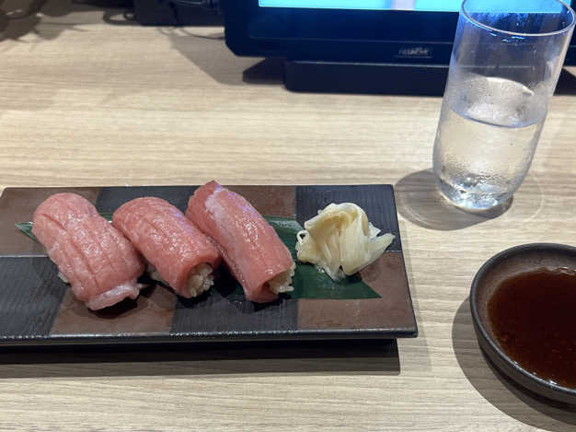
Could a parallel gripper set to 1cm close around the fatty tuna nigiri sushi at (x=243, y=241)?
nope

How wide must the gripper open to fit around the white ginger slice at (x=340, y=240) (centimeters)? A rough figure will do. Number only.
5

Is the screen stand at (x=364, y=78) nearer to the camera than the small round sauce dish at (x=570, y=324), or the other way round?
small round sauce dish

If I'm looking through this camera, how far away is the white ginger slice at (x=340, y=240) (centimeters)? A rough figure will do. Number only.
35

